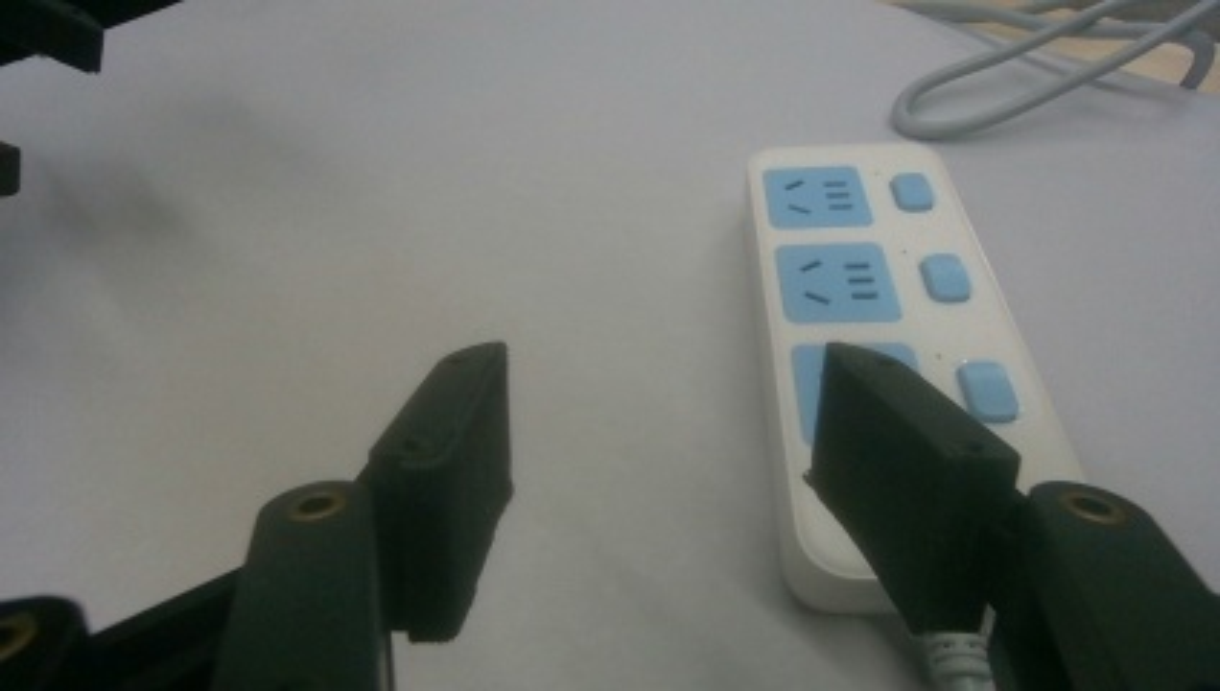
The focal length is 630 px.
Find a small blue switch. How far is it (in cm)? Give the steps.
Position in the image: (985, 381)
Edges: (967, 399), (1011, 385)
Size in pixels = sqrt((1011 - 967)^2 + (399 - 385)^2) = 46 px
Actual size: about 1.2 cm
Depth = focal length * actual size / size in pixels = 630 * 1.2 / 46 = 16.4 cm
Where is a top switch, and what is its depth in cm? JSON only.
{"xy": [907, 185], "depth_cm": 21.8}
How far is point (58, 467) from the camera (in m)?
0.21
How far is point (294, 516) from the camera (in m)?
0.07
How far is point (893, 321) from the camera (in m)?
0.18
